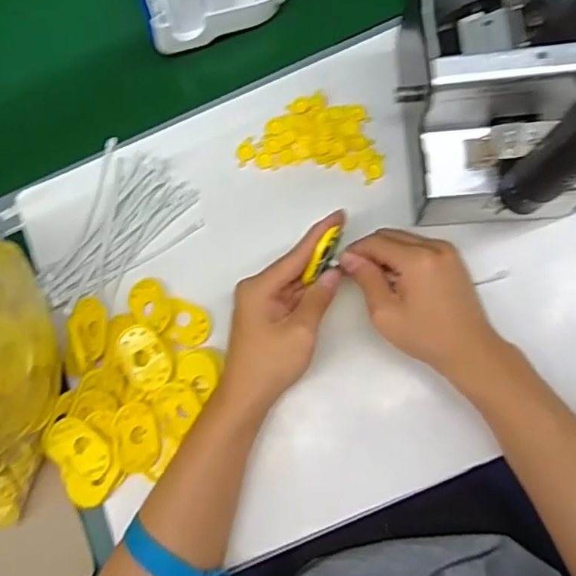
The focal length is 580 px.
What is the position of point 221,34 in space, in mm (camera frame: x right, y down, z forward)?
(-67, -255, 552)

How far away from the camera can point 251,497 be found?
0.483 m

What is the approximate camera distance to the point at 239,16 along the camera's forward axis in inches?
21.43

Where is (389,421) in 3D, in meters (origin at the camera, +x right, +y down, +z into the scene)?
(0.084, 0.110, 0.521)

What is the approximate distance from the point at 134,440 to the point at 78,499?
65 mm

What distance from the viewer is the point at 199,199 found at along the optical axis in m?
0.536

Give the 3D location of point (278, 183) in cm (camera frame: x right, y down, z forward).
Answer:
(-1.0, -10.0, 53.7)

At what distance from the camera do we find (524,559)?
54.3cm

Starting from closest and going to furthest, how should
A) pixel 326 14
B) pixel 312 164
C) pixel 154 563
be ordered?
pixel 154 563 → pixel 312 164 → pixel 326 14

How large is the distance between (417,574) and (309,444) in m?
0.138

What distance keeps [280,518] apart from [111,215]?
29.7 centimetres

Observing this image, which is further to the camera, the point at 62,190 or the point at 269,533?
the point at 62,190

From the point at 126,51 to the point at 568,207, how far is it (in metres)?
0.593

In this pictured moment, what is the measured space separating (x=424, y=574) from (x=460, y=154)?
0.346 meters

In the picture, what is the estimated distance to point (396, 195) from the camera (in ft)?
1.714

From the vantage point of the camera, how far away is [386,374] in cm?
52.1

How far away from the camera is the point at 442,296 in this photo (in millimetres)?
429

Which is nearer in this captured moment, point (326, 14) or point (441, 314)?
point (441, 314)

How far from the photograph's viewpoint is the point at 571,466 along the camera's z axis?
414mm

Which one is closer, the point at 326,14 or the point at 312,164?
the point at 312,164

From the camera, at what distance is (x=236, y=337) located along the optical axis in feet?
1.480

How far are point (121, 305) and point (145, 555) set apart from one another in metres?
0.203

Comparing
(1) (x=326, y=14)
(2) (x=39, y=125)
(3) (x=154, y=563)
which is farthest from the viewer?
(2) (x=39, y=125)
